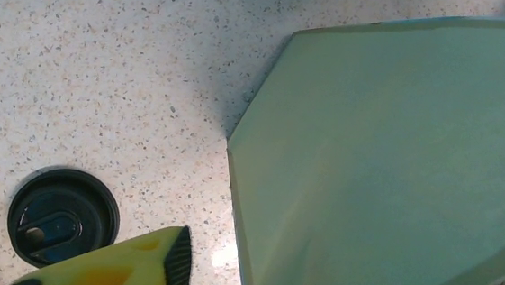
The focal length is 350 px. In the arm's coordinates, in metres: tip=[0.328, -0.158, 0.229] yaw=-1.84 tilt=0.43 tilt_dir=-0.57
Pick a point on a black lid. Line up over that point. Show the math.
Black lid: at (62, 215)
Going straight down, the gripper lands at: (216, 138)
Offset right in the image ≈ -0.127 m
Offset up in the image ≈ -0.061 m
Image right, in the arm's axes = (cos(yaw), sin(yaw)) = (cos(-1.84), sin(-1.84)) = (-0.266, -0.964)
Image up, in the arm's axes = (-sin(yaw), cos(yaw)) = (0.964, -0.266)
Move = offset right * image right + offset up * image up = -0.127 * (-0.266, -0.964) + (-0.061) * (0.964, -0.266) = (-0.025, 0.139) m
Target = tip + move = (0.328, -0.158) + (-0.025, 0.139) = (0.303, -0.019) m
Distance to move = sqrt((-0.025)^2 + 0.139^2) = 0.141 m
Lined up already (within 0.02 m)? 0.141 >= 0.02, so no
